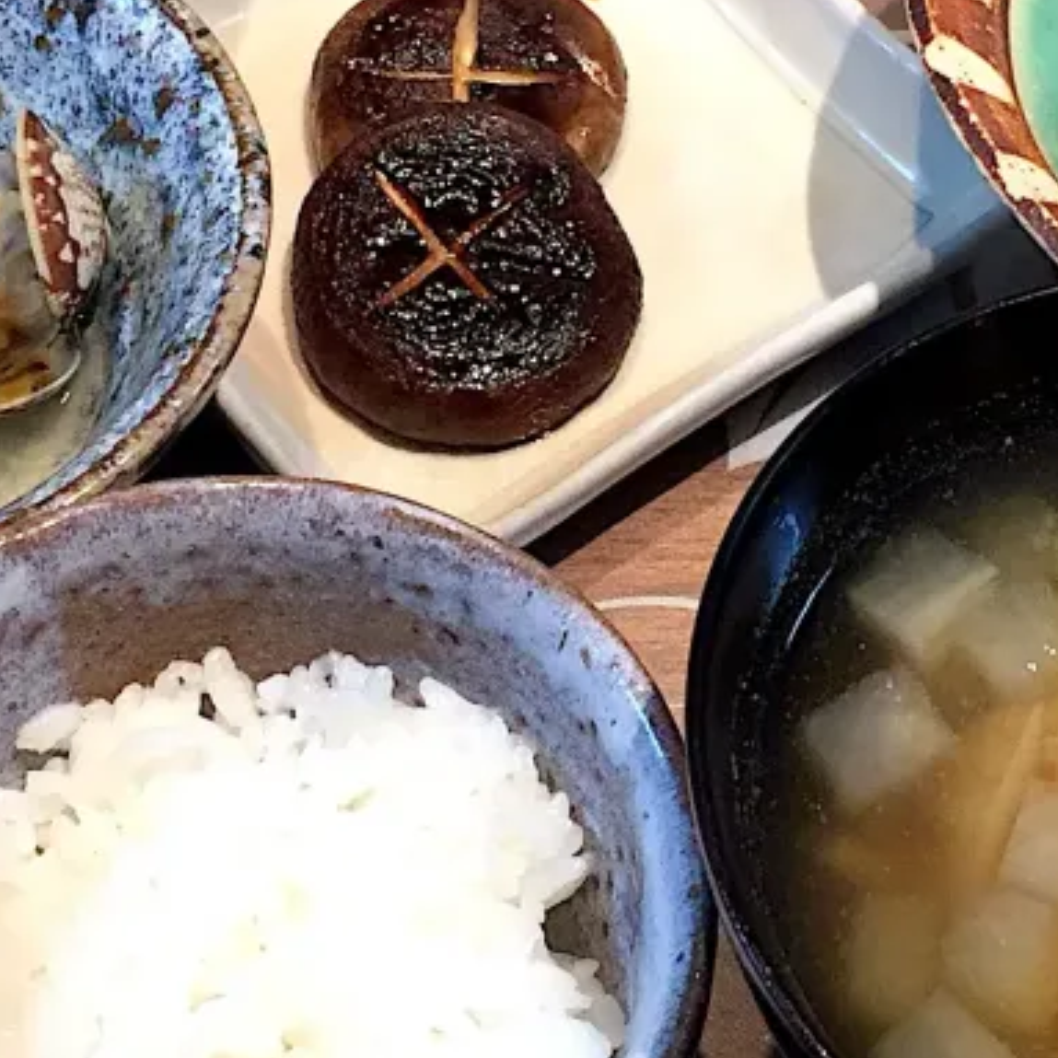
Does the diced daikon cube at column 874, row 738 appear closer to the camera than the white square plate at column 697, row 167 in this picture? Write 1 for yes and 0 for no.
1
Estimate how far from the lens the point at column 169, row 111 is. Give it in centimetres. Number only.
38.8
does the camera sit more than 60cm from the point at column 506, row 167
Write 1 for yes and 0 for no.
0
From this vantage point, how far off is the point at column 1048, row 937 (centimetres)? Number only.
32.0
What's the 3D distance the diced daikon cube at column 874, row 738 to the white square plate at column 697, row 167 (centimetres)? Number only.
14.2
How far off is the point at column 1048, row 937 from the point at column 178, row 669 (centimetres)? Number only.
10.4
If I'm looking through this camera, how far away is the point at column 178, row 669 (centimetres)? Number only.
35.6
